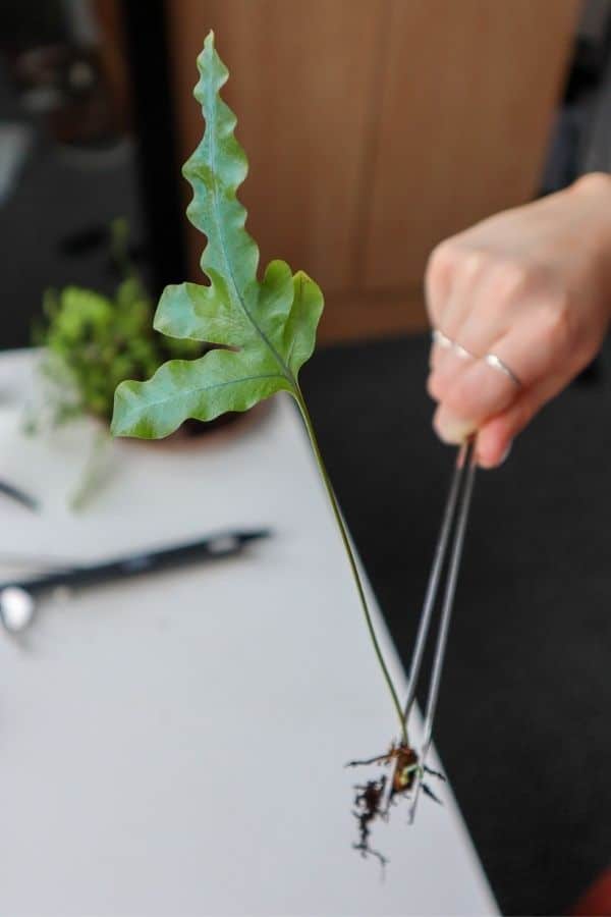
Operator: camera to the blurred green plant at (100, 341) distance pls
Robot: Approximately 742mm
